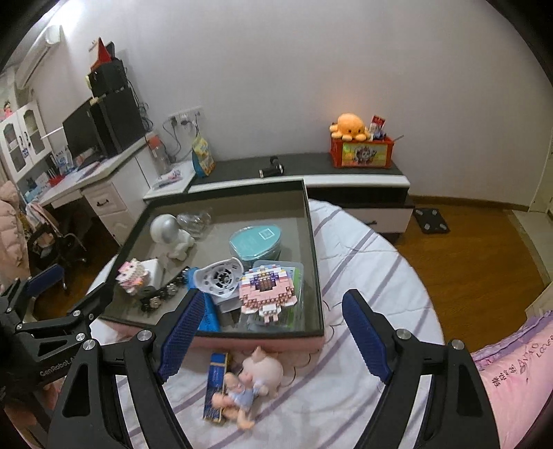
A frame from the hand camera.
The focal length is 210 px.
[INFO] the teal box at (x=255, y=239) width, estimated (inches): 2.6
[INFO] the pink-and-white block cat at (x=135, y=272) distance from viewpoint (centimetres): 23.3
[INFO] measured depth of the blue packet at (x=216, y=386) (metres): 0.167
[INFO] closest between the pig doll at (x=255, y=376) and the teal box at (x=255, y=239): pig doll
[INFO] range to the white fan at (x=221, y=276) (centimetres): 23.1
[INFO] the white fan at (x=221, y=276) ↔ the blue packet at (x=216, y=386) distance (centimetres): 12.1
